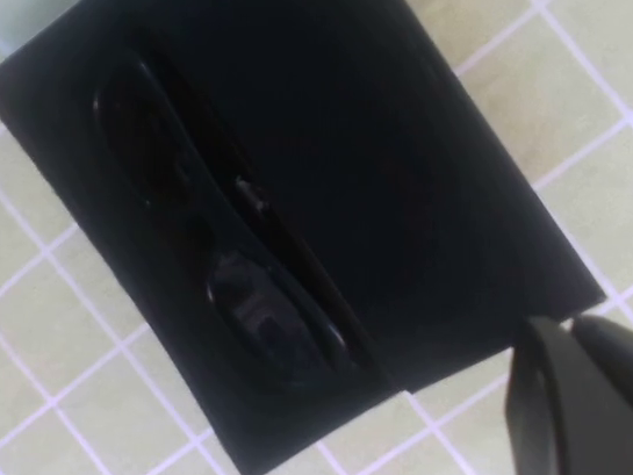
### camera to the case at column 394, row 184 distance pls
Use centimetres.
around 21.2 cm

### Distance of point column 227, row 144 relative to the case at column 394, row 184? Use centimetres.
around 5.7 cm

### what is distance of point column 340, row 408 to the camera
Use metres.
around 0.240 m

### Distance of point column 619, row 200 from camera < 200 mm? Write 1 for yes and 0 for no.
0

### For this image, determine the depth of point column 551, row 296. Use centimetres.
around 20.6 cm

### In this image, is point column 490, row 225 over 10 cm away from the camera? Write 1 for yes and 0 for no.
1

